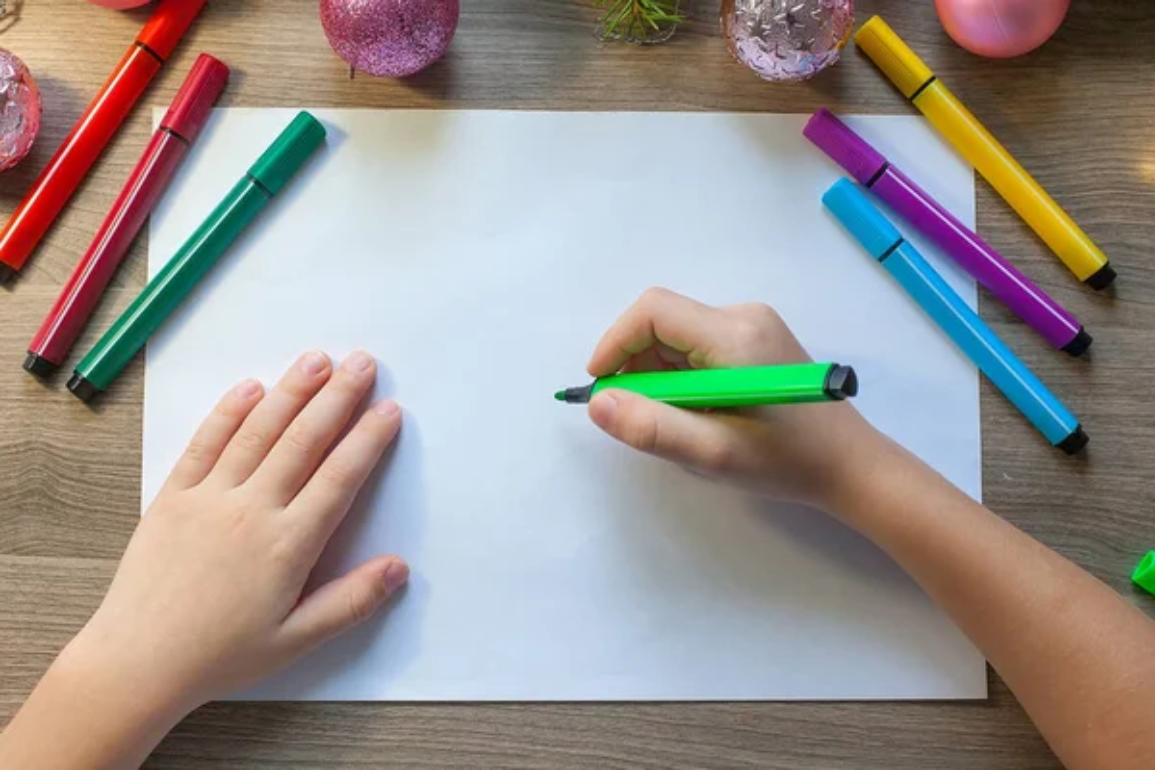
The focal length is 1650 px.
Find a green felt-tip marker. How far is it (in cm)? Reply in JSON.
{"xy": [728, 387], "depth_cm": 52.3}
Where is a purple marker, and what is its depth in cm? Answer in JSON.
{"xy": [946, 233], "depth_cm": 60.5}
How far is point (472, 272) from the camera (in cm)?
60.6
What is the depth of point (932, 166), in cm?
61.3
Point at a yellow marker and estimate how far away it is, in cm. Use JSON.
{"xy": [984, 153], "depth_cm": 60.6}
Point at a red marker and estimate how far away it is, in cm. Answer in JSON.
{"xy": [126, 216], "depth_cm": 59.8}
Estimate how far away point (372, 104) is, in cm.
60.9
